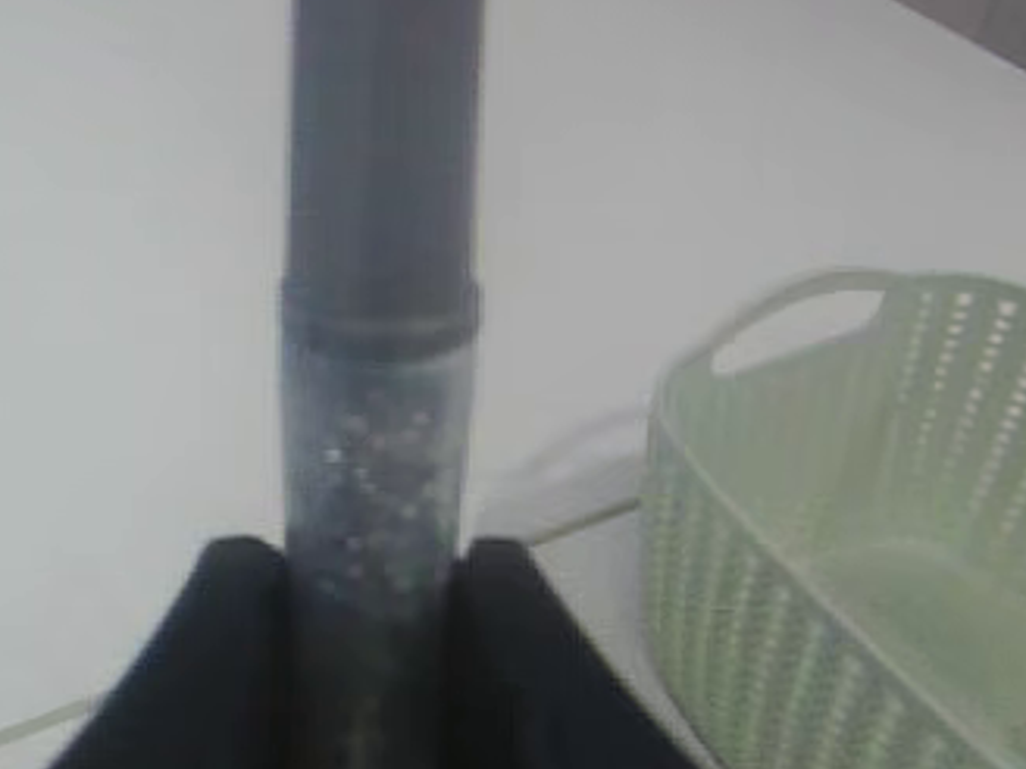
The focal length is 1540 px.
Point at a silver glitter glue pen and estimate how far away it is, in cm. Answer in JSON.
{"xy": [389, 170], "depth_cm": 9.7}
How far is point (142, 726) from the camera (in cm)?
8.9
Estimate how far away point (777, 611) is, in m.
0.359
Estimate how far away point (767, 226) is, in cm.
65.5
